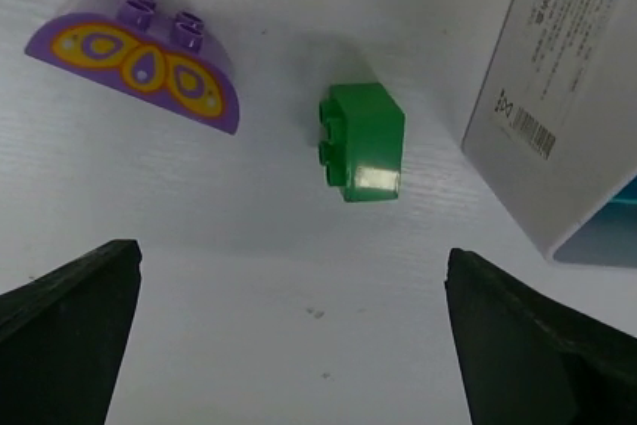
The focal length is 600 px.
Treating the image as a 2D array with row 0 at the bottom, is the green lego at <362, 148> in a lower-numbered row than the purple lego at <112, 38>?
yes
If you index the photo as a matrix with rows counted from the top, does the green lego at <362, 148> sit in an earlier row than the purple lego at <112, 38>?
no
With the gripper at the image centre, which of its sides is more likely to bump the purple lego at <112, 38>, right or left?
left
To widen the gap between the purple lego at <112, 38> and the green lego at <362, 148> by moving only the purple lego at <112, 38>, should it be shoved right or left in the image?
left
